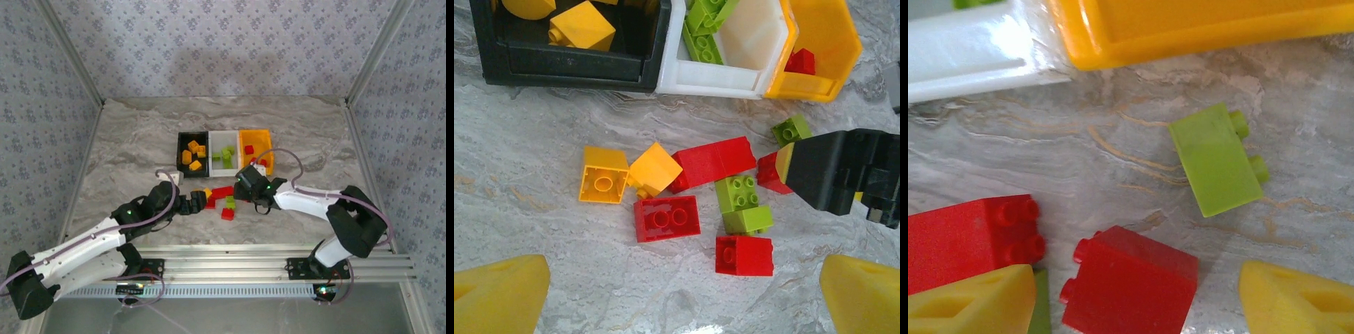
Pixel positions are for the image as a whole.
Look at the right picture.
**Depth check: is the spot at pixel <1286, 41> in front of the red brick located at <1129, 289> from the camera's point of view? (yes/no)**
no

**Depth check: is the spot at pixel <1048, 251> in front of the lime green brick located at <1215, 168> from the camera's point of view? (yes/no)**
no

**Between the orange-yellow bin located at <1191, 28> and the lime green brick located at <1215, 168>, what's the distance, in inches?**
1.7 in

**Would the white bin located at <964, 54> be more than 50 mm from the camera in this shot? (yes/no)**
yes

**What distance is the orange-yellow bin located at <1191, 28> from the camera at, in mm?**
87 mm

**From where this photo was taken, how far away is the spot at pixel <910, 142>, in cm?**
15.6 cm

